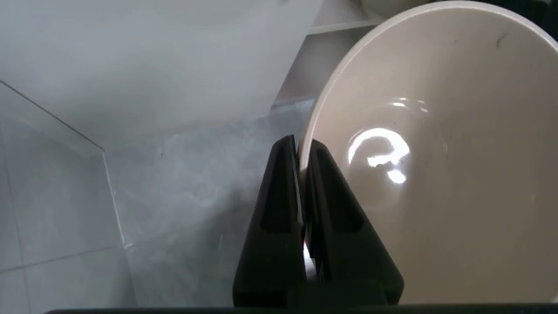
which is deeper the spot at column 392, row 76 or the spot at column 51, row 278 the spot at column 51, row 278
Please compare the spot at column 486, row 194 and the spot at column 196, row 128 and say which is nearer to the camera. the spot at column 486, row 194
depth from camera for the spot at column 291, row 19 37.8 centimetres
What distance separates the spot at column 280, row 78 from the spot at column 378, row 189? 43.8 centimetres
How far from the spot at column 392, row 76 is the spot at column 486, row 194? 8.4 centimetres
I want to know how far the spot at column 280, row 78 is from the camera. 56.6 centimetres
